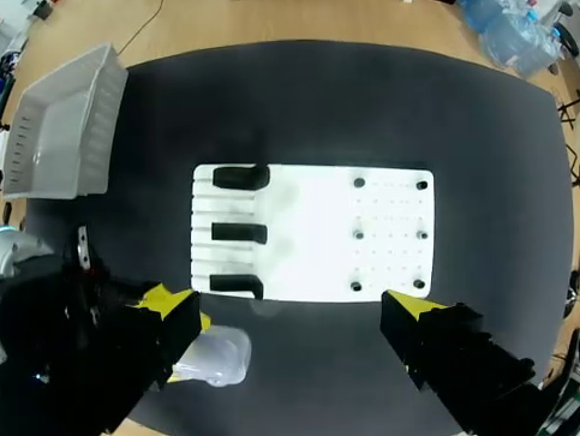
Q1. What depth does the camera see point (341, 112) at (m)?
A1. That's 0.294m.

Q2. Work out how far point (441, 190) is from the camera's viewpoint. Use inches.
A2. Looks like 11.1in.

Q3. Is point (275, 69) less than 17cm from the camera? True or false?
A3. False.

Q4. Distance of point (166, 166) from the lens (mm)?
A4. The camera is 309mm from point (166, 166).

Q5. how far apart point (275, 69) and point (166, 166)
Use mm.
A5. Approximately 198mm.

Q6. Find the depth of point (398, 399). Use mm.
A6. Estimated at 281mm.

